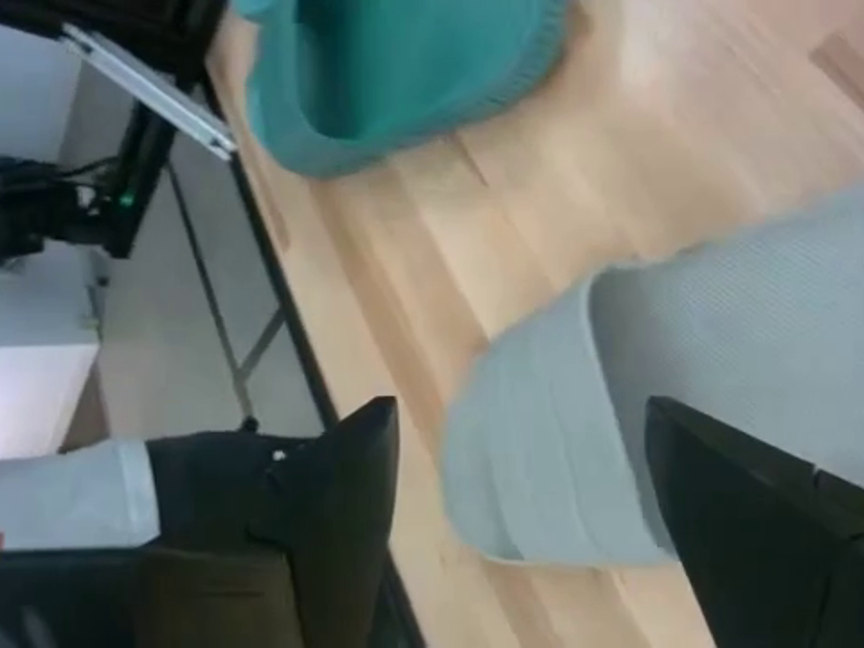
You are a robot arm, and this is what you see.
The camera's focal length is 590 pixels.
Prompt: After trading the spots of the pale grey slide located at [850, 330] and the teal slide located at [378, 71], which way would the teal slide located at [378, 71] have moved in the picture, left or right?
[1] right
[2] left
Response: 1

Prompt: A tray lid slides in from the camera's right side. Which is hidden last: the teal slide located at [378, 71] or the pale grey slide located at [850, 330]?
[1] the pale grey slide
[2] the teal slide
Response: 2

